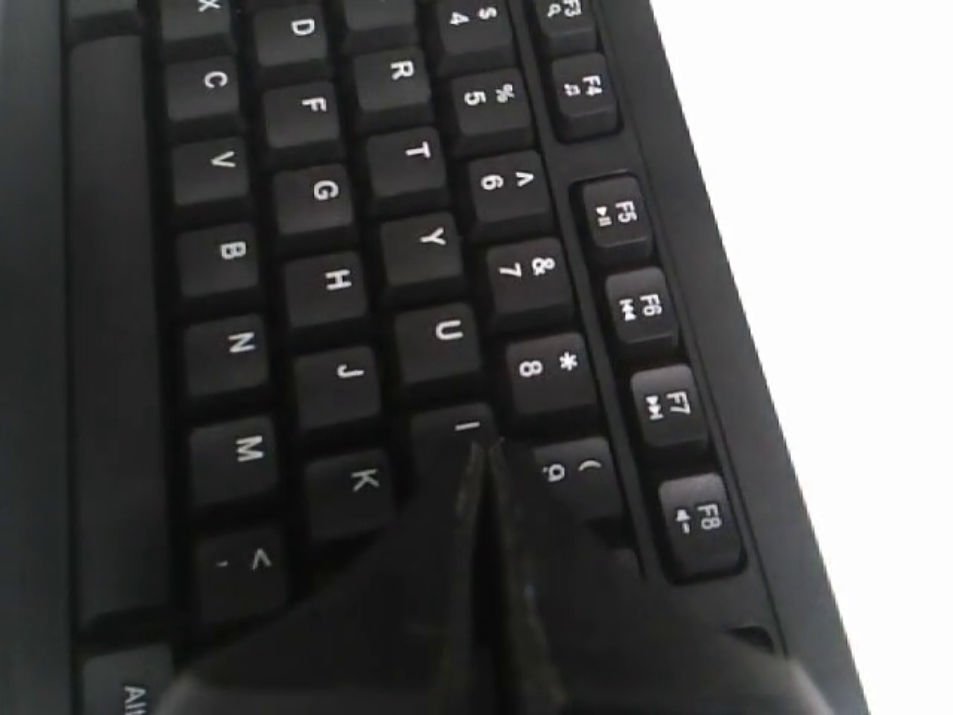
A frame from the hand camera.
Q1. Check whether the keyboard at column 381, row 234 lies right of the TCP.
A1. No

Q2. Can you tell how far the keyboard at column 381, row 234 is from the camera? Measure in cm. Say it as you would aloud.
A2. Fourteen centimetres

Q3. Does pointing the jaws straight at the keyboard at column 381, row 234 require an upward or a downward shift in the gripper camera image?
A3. Up

